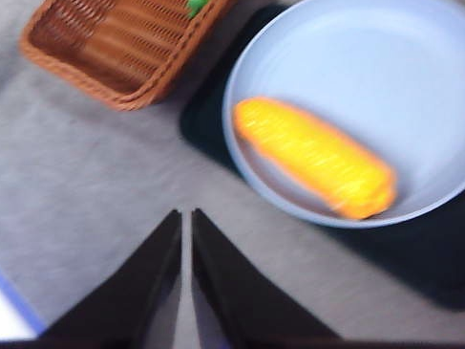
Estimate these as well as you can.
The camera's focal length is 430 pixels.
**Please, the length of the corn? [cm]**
Roughly 12.8 cm.

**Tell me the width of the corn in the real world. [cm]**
Roughly 4.8 cm.

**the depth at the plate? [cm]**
36.2 cm, roughly.

